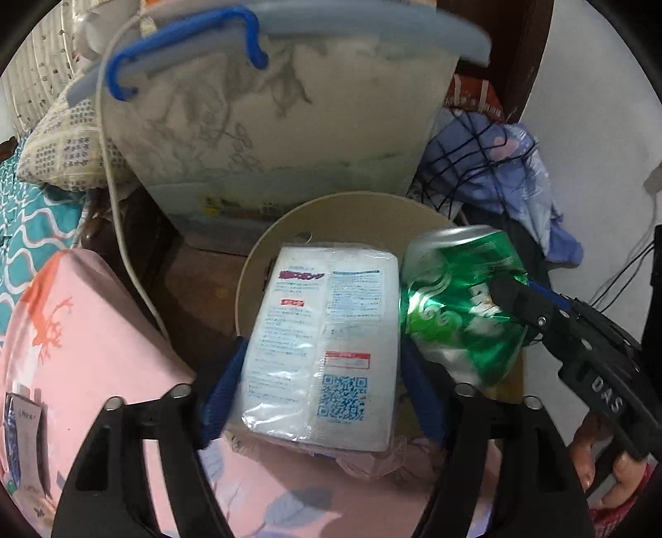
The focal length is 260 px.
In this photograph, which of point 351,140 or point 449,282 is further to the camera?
point 351,140

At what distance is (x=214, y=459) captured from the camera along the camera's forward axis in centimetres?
11.2

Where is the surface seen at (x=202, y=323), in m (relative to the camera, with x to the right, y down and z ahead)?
(-0.208, 0.076, 0.392)

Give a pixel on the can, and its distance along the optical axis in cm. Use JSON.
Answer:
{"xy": [455, 314], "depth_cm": 12.1}

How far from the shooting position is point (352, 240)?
27.3 cm

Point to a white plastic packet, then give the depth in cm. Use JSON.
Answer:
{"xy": [326, 331], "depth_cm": 9.8}

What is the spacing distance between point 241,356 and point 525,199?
2.089 feet

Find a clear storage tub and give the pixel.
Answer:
(289, 145)

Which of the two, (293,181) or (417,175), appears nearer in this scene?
(293,181)

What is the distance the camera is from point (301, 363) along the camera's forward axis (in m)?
0.092

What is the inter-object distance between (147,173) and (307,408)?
1.158ft

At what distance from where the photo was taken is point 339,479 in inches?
4.19

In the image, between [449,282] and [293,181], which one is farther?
[293,181]

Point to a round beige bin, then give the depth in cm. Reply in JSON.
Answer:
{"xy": [343, 198], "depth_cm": 23.2}

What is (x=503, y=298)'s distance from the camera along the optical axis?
11.5cm

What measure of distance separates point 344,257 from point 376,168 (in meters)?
0.159

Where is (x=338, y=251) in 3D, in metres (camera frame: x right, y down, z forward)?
(0.007, -0.013, 0.124)

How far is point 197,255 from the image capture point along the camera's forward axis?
0.453m

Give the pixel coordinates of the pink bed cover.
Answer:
(83, 352)

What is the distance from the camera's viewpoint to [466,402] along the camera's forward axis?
65mm

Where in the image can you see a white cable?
(121, 247)

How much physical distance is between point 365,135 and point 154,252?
1.431 feet

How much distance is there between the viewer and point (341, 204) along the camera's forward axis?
23.6 centimetres
